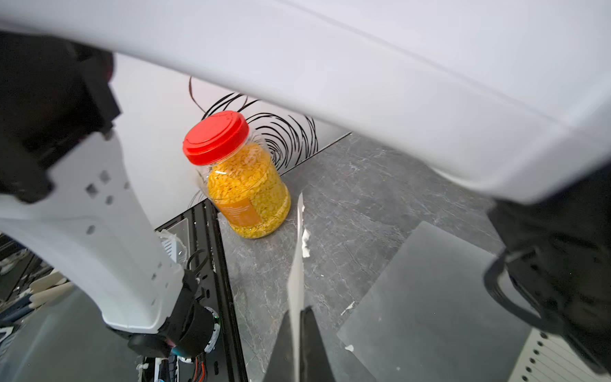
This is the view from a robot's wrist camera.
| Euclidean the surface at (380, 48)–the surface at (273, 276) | 381 mm |
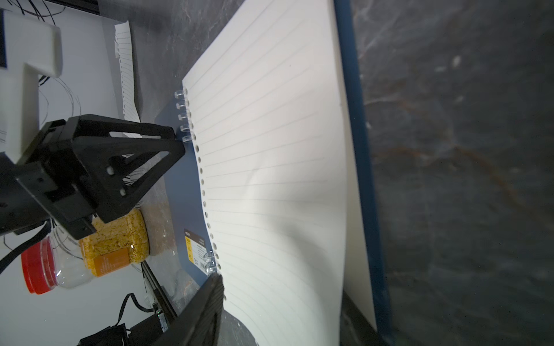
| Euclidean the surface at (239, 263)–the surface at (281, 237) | 62 mm |
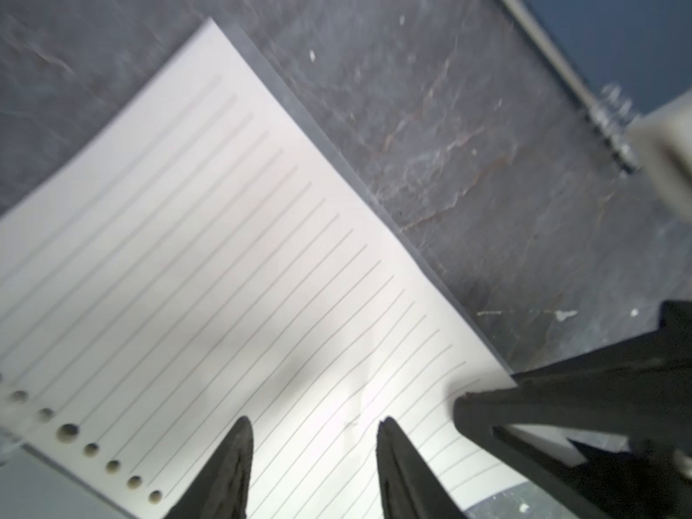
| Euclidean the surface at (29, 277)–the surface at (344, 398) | 129 mm |
